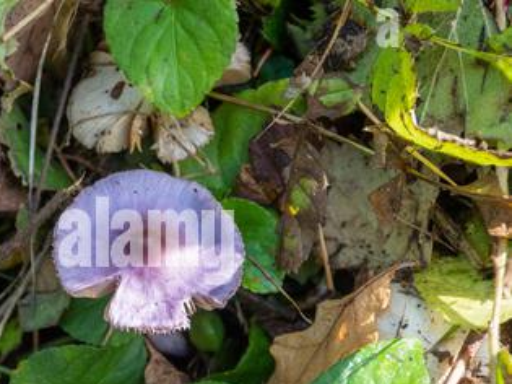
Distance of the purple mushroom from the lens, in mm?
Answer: About 245 mm.
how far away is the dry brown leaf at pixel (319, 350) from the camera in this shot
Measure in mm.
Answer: About 258 mm.
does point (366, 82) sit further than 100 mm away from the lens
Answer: Yes.
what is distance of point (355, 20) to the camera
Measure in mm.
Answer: About 259 mm.
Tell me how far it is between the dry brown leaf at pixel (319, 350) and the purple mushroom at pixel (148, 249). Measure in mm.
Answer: About 35 mm.
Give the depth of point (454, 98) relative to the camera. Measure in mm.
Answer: About 255 mm.
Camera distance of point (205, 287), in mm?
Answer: About 245 mm.
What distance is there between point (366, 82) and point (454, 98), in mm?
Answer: About 14 mm.
